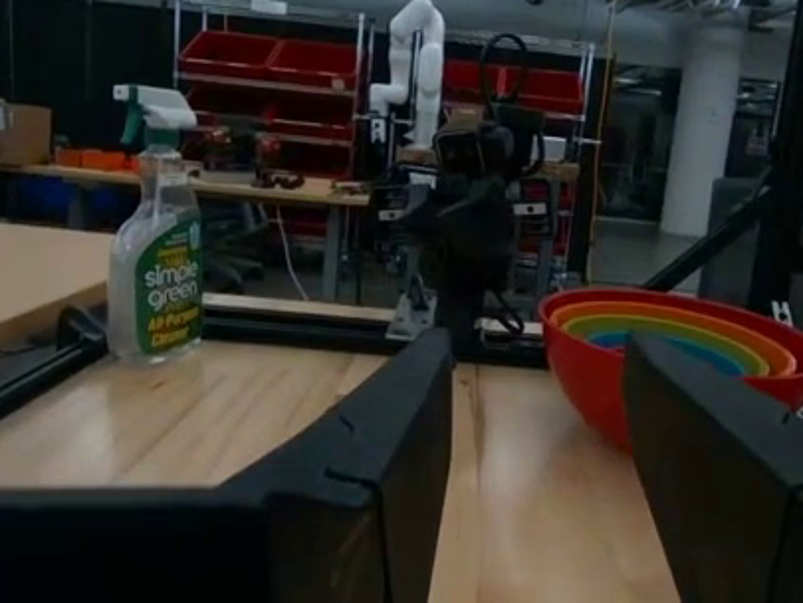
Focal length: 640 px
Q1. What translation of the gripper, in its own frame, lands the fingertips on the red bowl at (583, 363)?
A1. 2.5 inches right, 8.3 inches down, 14.5 inches forward.

